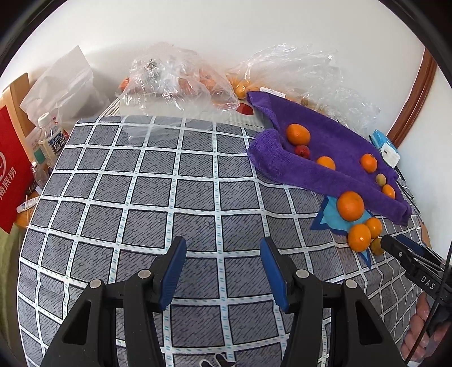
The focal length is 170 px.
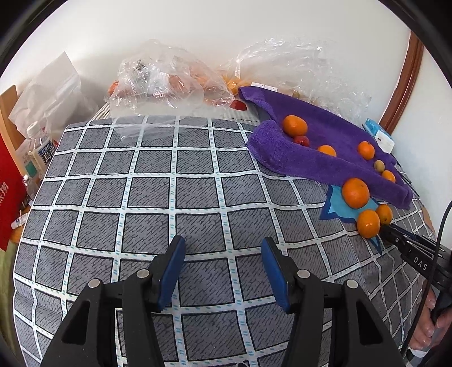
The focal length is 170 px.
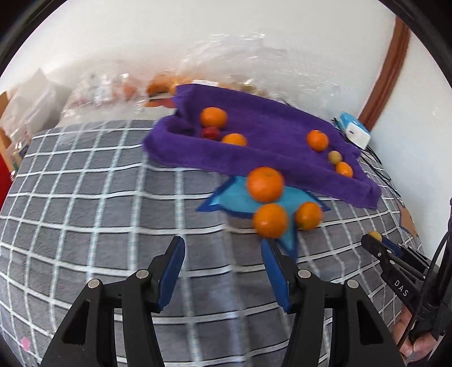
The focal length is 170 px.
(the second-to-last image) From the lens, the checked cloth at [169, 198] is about 0.14 m away.
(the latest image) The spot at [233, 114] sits 0.29 m from the camera.
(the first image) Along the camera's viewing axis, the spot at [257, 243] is 0.14 m out.
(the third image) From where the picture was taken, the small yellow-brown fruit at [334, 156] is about 0.26 m away.
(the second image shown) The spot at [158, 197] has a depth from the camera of 0.14 m.
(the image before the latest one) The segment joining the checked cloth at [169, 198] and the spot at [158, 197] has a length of 0.01 m.
